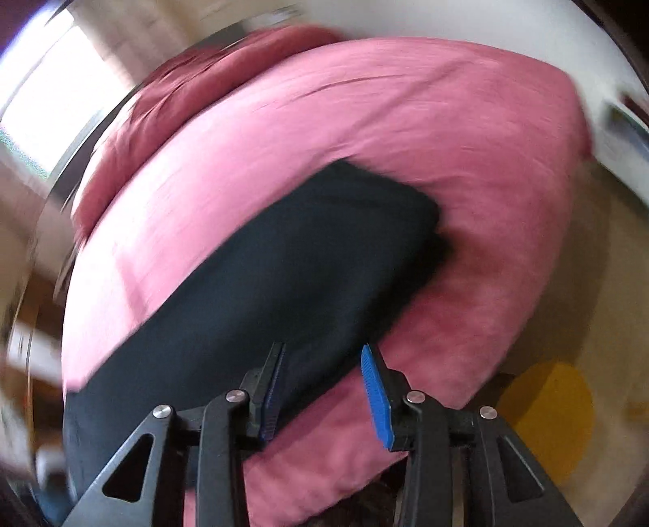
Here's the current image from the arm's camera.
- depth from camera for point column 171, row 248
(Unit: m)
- 0.317 m
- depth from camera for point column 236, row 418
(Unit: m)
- 0.066 m
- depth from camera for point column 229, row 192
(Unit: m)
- 0.321 m
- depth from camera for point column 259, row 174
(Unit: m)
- 0.314 m
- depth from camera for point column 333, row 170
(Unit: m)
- 0.221 m
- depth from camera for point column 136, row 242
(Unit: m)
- 0.392 m
